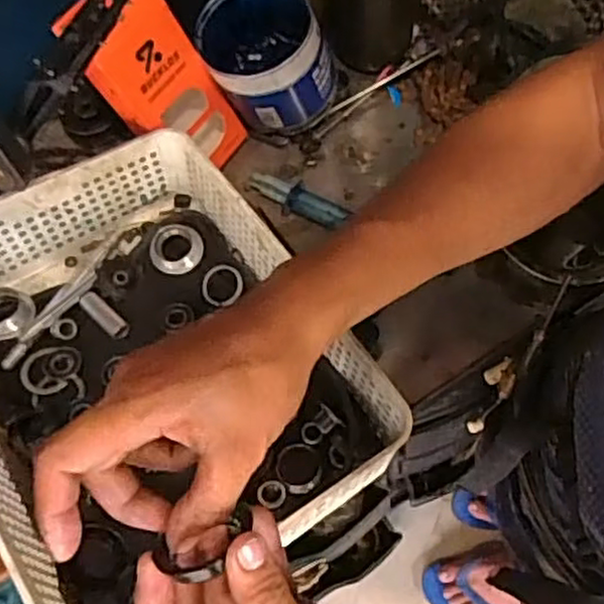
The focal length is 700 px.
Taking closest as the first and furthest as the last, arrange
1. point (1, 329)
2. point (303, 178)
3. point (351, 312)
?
point (351, 312), point (1, 329), point (303, 178)

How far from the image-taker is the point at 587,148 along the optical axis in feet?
1.278

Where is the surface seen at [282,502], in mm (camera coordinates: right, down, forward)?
(-12, 141, 503)

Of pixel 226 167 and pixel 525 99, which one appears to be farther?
pixel 226 167

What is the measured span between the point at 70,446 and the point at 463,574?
3.619 feet

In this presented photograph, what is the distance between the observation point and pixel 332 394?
529 millimetres

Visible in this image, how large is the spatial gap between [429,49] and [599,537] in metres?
0.476

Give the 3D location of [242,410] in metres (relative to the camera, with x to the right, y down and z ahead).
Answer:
(-0.027, 0.051, 0.336)

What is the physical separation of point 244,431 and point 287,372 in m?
0.034

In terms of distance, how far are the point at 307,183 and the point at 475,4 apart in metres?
0.248

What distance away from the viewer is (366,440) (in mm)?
520

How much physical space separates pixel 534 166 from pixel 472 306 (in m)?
0.219

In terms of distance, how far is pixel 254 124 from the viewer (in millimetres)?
654

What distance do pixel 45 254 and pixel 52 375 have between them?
0.111m

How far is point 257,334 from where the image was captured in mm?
338

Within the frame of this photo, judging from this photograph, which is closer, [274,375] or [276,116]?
[274,375]

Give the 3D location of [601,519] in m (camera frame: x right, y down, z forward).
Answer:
(0.161, 0.117, 0.365)

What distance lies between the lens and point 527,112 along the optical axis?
0.381 meters

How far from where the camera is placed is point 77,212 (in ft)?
1.976

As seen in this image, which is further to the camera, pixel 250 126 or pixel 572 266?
pixel 250 126

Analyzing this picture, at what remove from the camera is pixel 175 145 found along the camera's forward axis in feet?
1.950

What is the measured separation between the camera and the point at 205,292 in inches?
23.65

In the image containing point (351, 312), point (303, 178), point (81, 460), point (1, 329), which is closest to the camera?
point (81, 460)
